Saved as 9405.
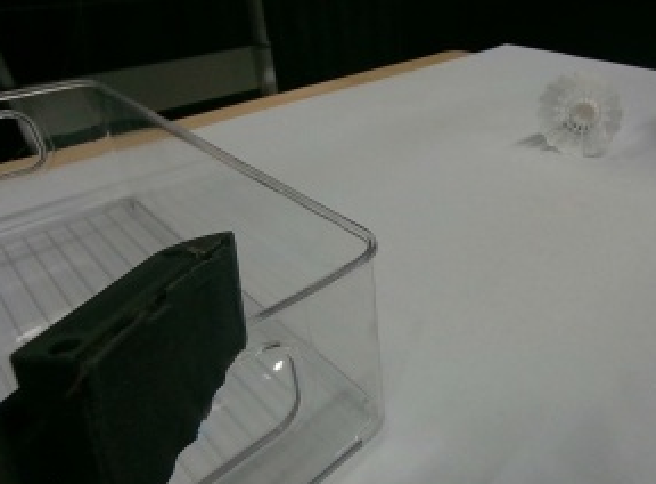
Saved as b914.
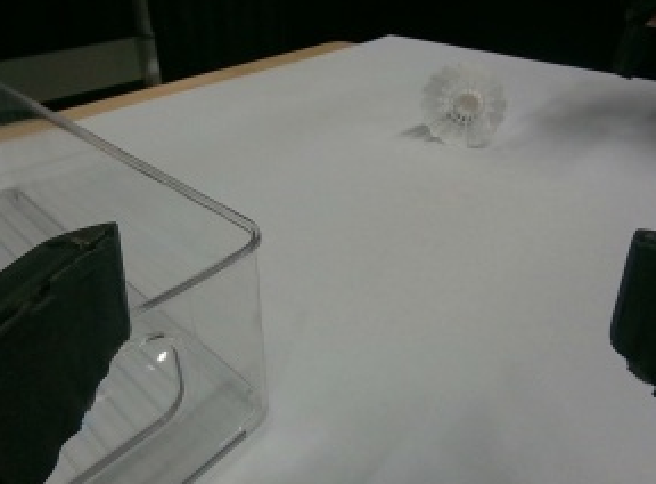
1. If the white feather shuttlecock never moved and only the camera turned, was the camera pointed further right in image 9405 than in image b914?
no
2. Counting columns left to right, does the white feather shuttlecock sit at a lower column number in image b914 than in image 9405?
yes
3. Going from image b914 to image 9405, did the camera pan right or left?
left
